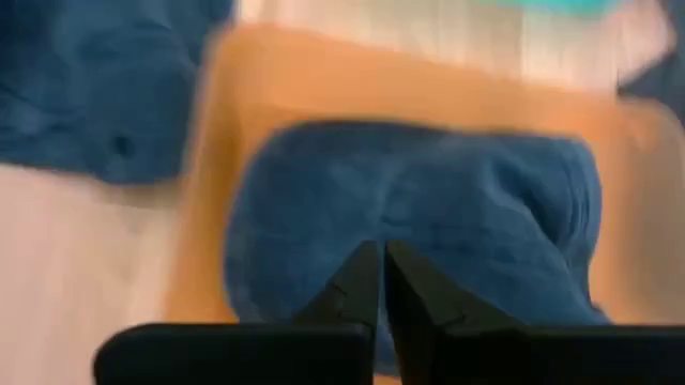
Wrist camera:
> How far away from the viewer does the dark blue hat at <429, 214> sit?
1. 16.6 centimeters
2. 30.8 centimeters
1
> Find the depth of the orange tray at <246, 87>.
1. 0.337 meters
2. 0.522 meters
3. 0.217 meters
3
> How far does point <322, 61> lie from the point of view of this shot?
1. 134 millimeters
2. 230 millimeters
2
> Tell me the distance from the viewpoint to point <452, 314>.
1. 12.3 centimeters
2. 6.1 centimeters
2
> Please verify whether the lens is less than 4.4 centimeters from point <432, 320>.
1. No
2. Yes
1
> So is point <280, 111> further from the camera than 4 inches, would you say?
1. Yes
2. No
1
